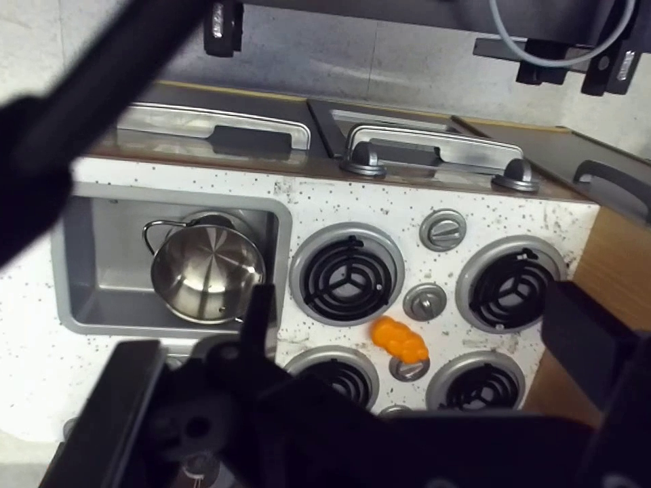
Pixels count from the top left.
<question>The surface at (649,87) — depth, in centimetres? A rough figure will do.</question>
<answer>117 centimeters from the camera.</answer>
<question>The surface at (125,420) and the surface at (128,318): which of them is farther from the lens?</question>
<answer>I think the surface at (128,318).</answer>
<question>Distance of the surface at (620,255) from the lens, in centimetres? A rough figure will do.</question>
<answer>Looks like 53 centimeters.</answer>
